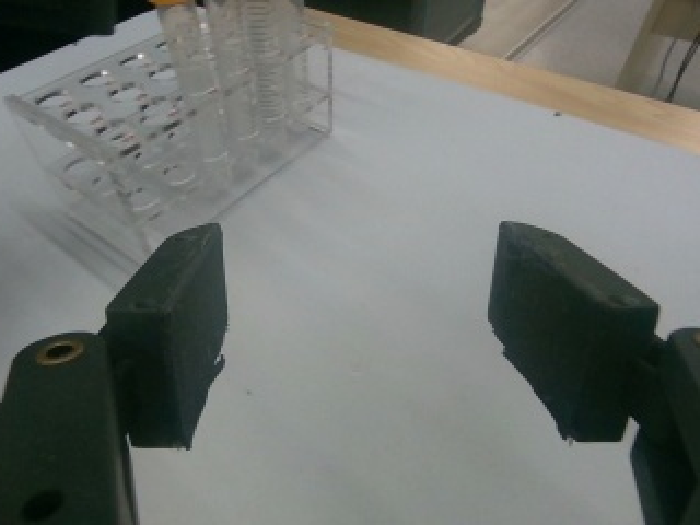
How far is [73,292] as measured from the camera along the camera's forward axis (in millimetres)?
229

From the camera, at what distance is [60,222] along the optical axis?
26.2cm

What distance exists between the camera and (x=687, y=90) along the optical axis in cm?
168.7

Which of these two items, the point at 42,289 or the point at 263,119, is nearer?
the point at 42,289

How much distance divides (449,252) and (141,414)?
19.7 centimetres

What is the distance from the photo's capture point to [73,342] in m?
0.07

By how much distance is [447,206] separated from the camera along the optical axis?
273 mm

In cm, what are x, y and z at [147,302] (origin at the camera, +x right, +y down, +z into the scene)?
(-3.1, 0.6, 7.2)

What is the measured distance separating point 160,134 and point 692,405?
20.8cm

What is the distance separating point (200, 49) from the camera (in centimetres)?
21.7

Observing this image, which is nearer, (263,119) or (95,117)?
(95,117)

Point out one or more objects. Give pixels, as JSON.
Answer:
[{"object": "clear rack", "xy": [125, 154]}]

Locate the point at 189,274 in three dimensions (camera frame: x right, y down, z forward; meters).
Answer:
(-0.028, 0.002, 0.082)

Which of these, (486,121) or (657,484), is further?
(486,121)

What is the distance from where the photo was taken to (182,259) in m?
0.09

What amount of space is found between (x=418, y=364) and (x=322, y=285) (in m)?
0.06

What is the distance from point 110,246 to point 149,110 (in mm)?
80

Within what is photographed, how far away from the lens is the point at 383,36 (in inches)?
18.74
